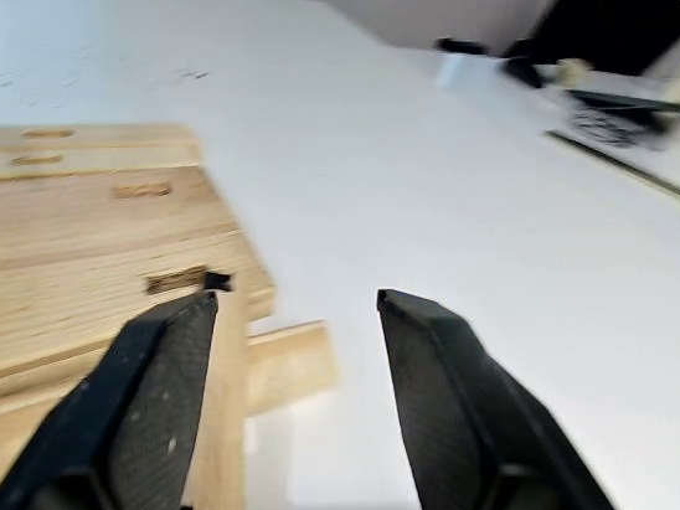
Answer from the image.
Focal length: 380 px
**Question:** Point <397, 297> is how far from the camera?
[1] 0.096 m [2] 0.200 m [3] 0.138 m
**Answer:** [1] 0.096 m

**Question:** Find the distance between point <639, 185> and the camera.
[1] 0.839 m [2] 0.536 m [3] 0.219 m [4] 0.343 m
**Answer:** [2] 0.536 m

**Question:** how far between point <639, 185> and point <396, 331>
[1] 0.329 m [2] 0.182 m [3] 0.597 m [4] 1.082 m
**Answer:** [3] 0.597 m

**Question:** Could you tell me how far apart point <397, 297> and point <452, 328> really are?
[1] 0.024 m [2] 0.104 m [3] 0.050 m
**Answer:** [1] 0.024 m

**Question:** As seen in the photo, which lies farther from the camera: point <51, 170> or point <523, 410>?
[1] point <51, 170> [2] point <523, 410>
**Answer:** [1] point <51, 170>

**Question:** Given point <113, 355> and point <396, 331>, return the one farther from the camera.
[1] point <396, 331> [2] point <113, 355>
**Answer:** [1] point <396, 331>

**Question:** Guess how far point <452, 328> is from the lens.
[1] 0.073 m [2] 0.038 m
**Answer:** [1] 0.073 m

